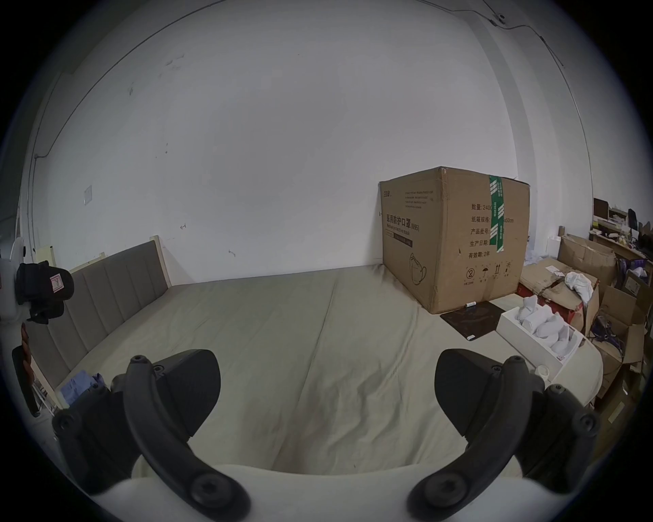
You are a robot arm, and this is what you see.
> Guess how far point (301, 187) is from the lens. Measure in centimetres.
102.7 centimeters.
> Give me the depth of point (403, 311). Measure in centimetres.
64.4 centimeters.
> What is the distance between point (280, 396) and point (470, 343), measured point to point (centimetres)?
52.7 centimeters.
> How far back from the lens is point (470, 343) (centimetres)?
42.4 centimeters.
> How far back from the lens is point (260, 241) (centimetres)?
110.0 centimeters.
